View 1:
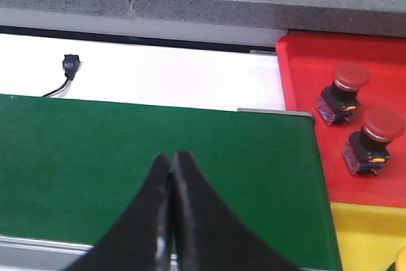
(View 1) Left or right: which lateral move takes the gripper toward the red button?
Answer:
right
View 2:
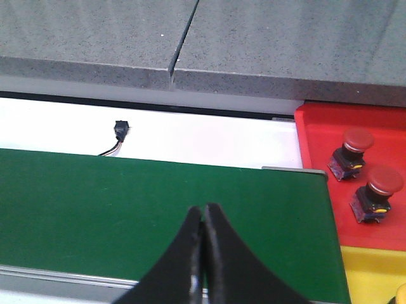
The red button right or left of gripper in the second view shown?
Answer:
right
